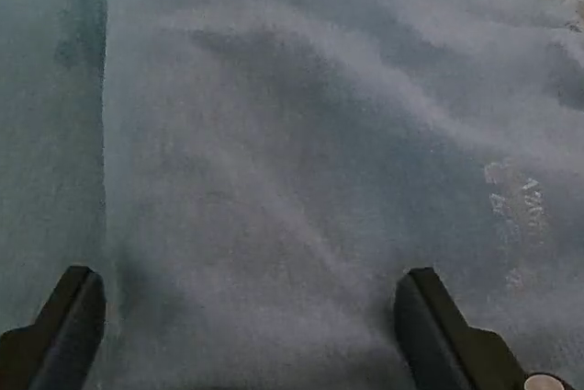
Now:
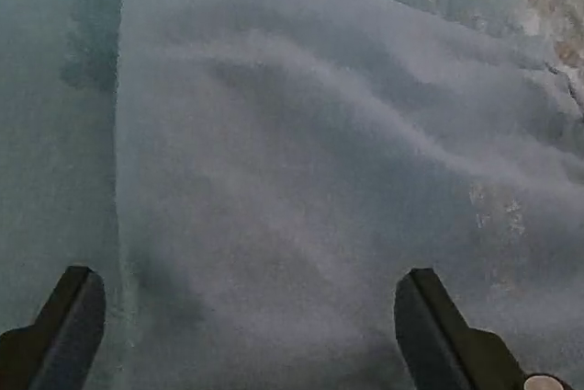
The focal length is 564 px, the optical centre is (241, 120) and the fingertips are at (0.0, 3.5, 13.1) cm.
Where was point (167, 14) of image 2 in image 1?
out of view
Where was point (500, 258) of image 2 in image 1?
[517, 241]
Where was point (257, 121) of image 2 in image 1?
[255, 98]
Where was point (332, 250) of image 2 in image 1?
[336, 238]
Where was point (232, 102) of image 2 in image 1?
[228, 77]
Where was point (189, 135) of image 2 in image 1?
[183, 117]
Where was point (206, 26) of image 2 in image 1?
out of view
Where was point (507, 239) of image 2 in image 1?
[524, 220]
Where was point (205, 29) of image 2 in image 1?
out of view
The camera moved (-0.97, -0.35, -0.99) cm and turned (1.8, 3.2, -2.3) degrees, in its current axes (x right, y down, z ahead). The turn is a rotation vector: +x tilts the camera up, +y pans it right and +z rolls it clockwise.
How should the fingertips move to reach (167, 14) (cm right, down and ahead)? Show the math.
Match in image 1: out of view, so can't triangulate
Depth by eye ≈ 16.8 cm
Right of the camera = (x − centre x) × depth / focal length = (167 − 241) × 16.8 / 564 = -2.2 cm
Down from the camera = (y − centre y) × depth / focal length = (14 − 120) × 16.8 / 564 = -3.2 cm
Offset = (right, down, depth) − fingertips = (-2.2, -3.2, 16.8) − (0.0, 3.5, 13.1) = (-2.2, -6.7, 3.7) cm
Between the fingers? no
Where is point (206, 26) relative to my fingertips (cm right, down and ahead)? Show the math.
Match in image 1: out of view, so can't triangulate
Depth by eye ≈ 16.7 cm
Right of the camera = (x − centre x) × depth / focal length = (206 − 241) × 16.7 / 564 = -1.0 cm
Down from the camera = (y − centre y) × depth / focal length = (26 − 120) × 16.7 / 564 = -2.8 cm
Offset = (right, down, depth) − fingertips = (-1.0, -2.8, 16.7) − (0.0, 3.5, 13.1) = (-1.0, -6.3, 3.6) cm
Between the fingers? no
